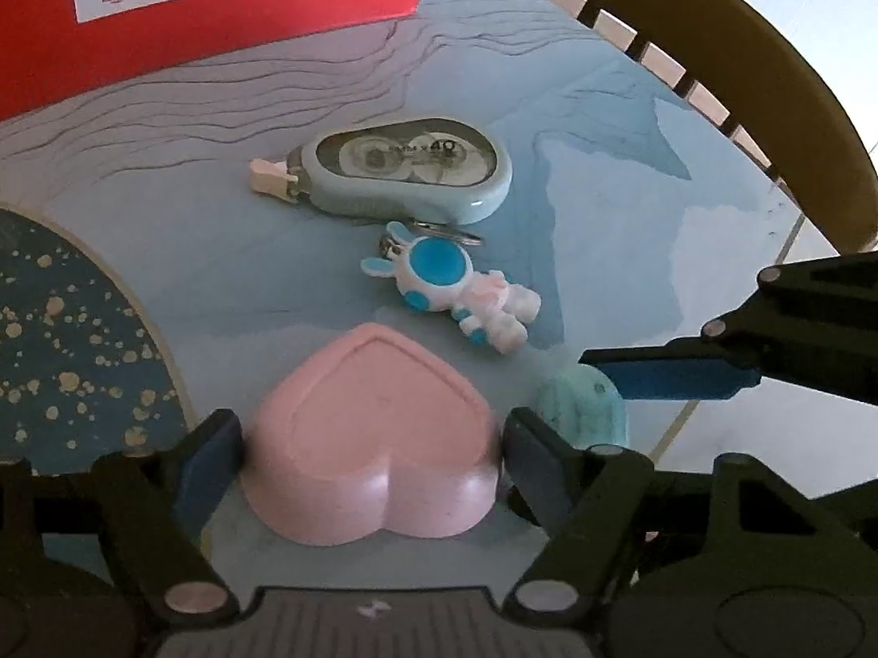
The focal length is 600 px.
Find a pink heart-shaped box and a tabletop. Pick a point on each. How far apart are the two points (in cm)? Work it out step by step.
Pink heart-shaped box: pixel (371, 426), depth ≈ 14.9 cm
Tabletop: pixel (20, 346), depth ≈ 16.9 cm
Offset across the image ≈ 11.5 cm
Depth offset = 16.9 − 14.9 = 2.0 cm
Distance = √(offset across the image² + depth offset²) = √(11.5² + 2.0²) = 11.7 cm
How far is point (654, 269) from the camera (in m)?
0.228
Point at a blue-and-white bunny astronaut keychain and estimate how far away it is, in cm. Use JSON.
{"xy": [451, 290], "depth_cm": 18.7}
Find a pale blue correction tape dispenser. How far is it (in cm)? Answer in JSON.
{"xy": [411, 167], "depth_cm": 22.0}
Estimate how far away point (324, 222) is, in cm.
21.6
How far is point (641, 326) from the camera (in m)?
0.210
